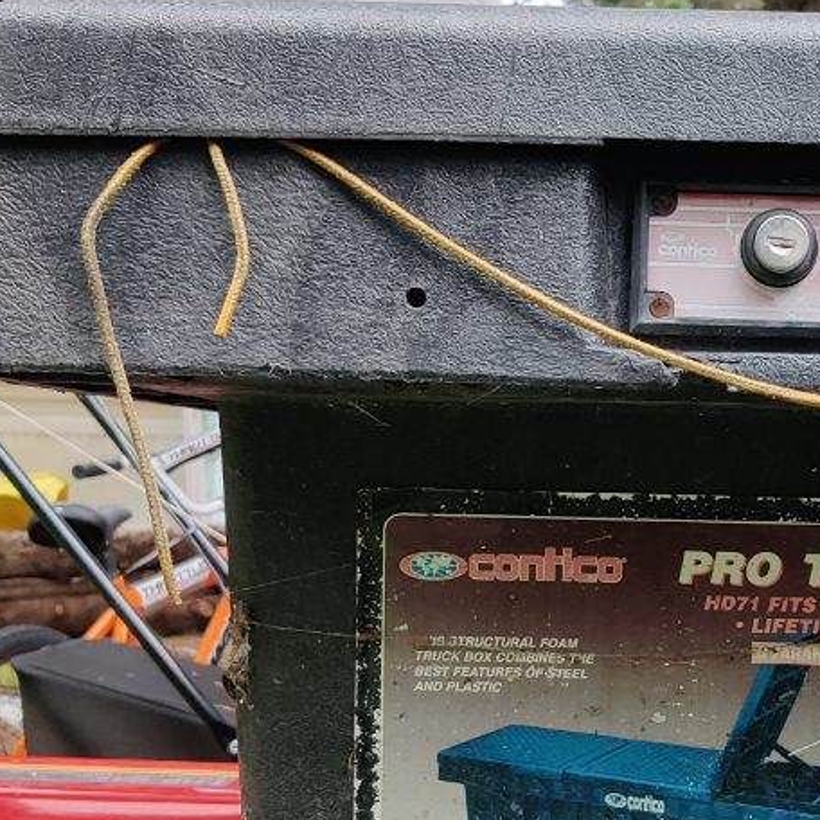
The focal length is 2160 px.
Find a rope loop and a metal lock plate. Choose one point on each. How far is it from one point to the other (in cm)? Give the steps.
Rope loop: at (108, 320), depth ≈ 62.2 cm
Metal lock plate: at (779, 261), depth ≈ 63.3 cm
Offset across the image ≈ 19.5 cm
Depth offset = 63.3 − 62.2 = 1.1 cm
Distance = √(offset across the image² + depth offset²) = √(19.5² + 1.1²) = 19.5 cm
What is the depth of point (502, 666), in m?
0.687
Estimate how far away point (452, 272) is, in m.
0.625
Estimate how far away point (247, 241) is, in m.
0.622
